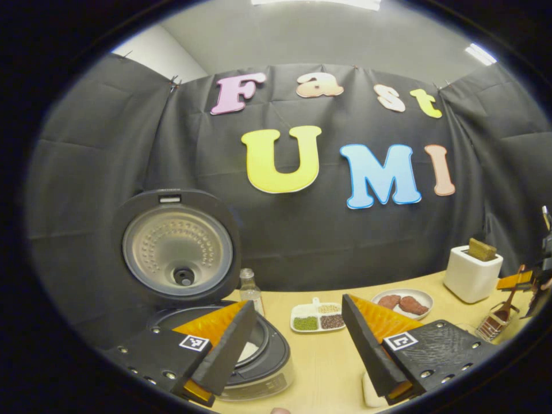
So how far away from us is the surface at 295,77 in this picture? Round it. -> The camera is 83 cm from the surface at 295,77.
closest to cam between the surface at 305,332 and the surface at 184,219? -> The surface at 184,219 is the nearer one.
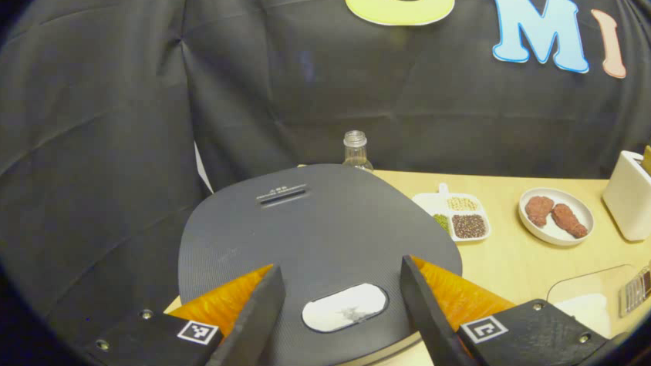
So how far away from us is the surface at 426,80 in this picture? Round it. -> The camera is 57 cm from the surface at 426,80.
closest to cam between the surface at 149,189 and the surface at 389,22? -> The surface at 389,22 is the nearer one.
